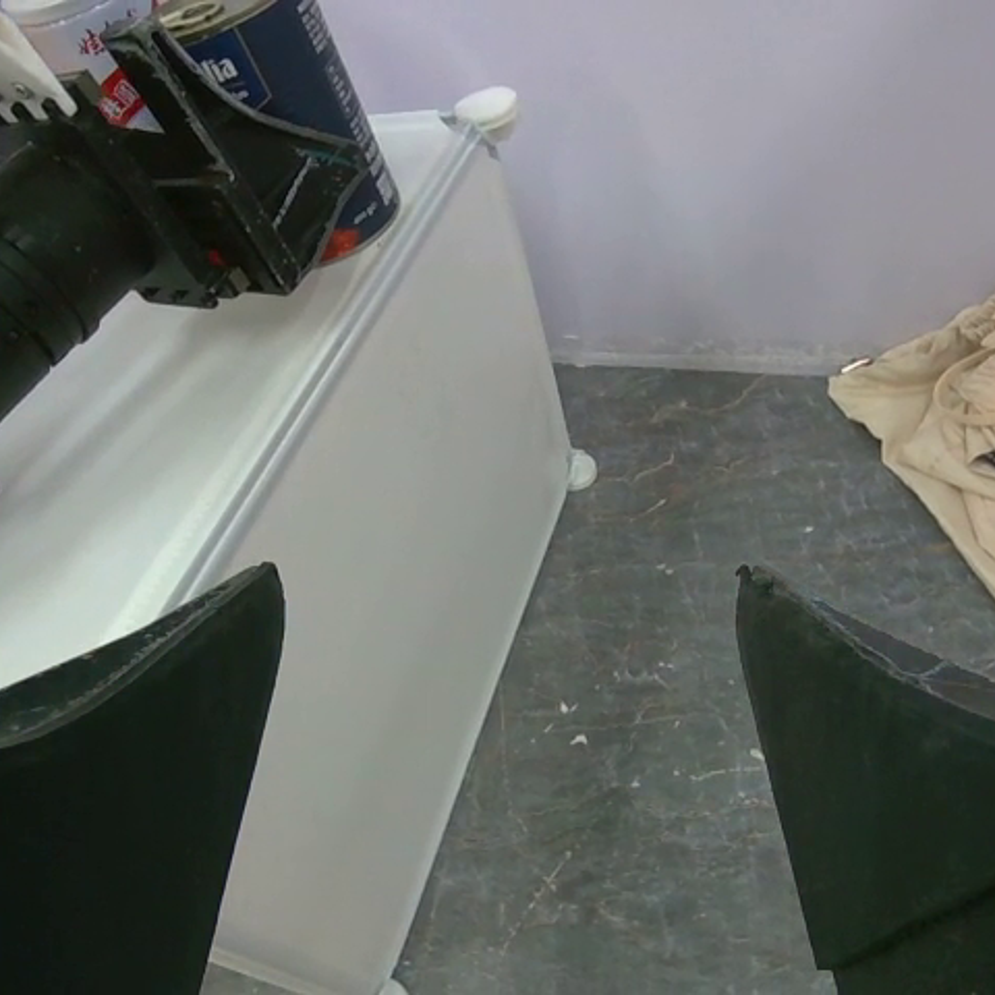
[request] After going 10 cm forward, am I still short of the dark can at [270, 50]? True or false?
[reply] true
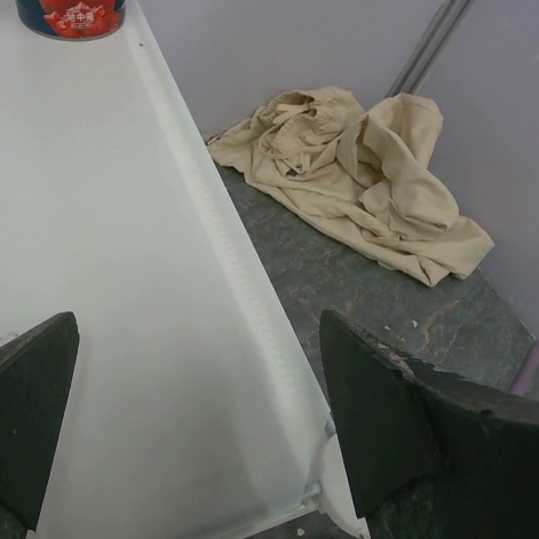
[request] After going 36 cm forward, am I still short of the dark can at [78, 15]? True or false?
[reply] false
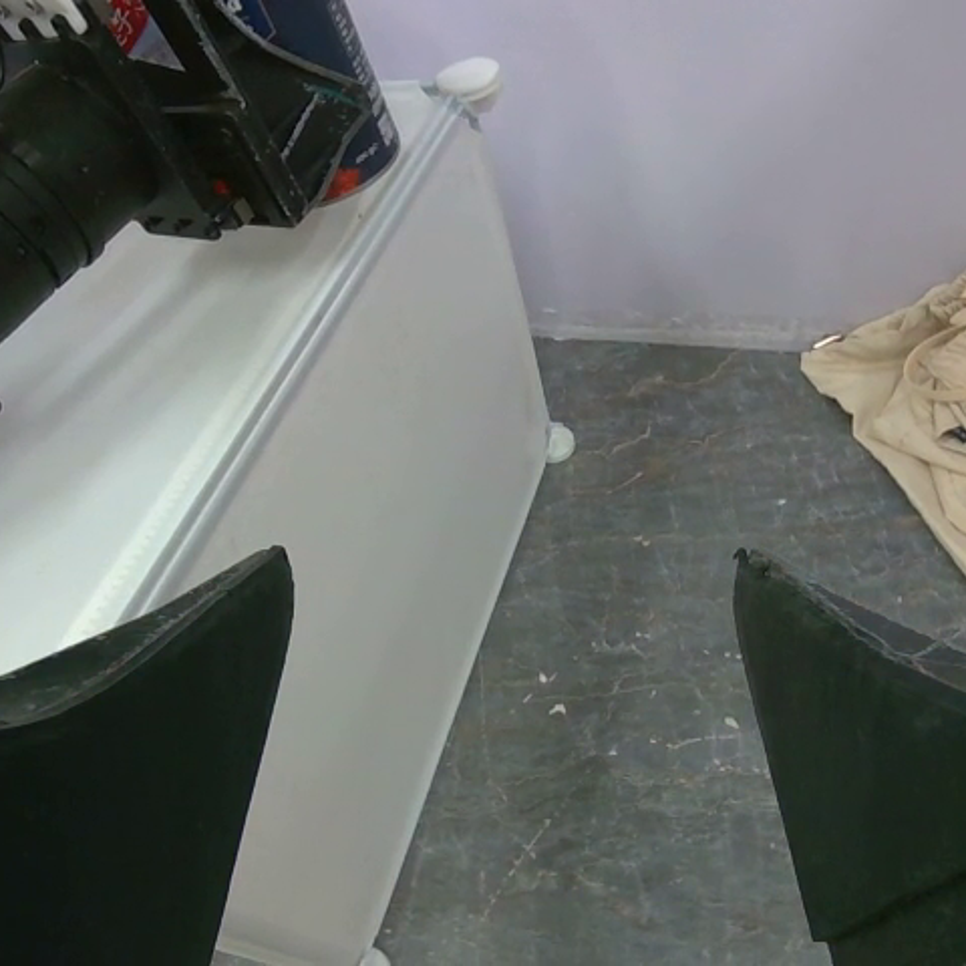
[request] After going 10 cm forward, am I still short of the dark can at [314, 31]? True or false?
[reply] true
